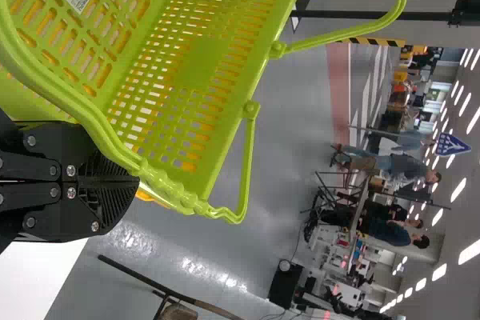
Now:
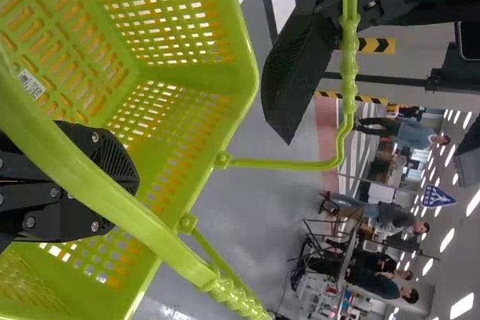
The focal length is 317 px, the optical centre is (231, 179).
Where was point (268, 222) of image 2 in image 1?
[281, 174]
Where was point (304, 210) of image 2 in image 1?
[316, 163]
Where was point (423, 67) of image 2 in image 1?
[445, 2]
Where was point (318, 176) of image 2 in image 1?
[330, 129]
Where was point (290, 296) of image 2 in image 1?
[303, 247]
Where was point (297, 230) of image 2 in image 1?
[309, 183]
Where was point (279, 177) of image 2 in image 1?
[291, 128]
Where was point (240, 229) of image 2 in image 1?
[255, 180]
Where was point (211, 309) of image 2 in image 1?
[230, 256]
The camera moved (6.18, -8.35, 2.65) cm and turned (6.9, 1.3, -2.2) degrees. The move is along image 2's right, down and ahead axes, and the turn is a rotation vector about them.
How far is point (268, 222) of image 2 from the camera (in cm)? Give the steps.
Same point in image 1: (281, 174)
Lens distortion: small
Without the rotation = (281, 174) rotated by (-6.9, -1.3, 2.2) degrees = (273, 214)
Parallax in y = 214 - 222 = -8 px, too small to triangulate
Depth by eye ~ 341.9 cm
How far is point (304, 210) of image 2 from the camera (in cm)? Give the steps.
Same point in image 1: (316, 163)
Lens distortion: small
Without the rotation = (316, 163) rotated by (-6.9, -1.3, 2.2) degrees = (308, 204)
Parallax in y = 204 - 210 = -6 px, too small to triangulate
Depth by eye ~ 458.7 cm
